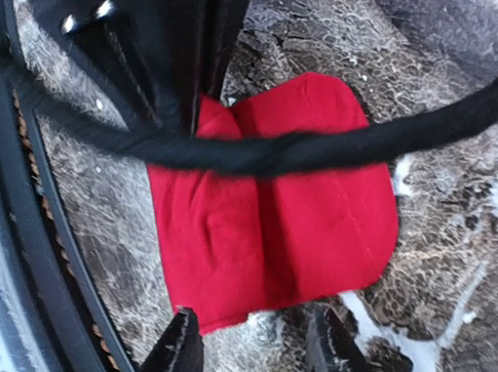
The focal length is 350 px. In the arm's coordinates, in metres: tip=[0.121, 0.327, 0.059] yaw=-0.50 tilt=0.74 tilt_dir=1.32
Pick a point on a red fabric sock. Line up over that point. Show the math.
Red fabric sock: at (295, 239)
Going straight down, the gripper lands at: (283, 299)
Offset right in the image: about 0.004 m
Offset up in the image: about 0.022 m
Image right, in the arm's axes = (cos(yaw), sin(yaw)) = (cos(-0.50), sin(-0.50)) = (0.878, -0.479)
Image up, in the arm's axes = (-sin(yaw), cos(yaw)) = (0.479, 0.878)
Move = offset right * image right + offset up * image up = 0.004 * (0.878, -0.479) + 0.022 * (0.479, 0.878) = (0.014, 0.017) m
Target = tip + move = (0.121, 0.327) + (0.014, 0.017) = (0.135, 0.344) m
Length of the move = sqrt(0.014^2 + 0.017^2) = 0.022 m
Lined up before the move (within 0.02 m)? 0.022 >= 0.02, so no
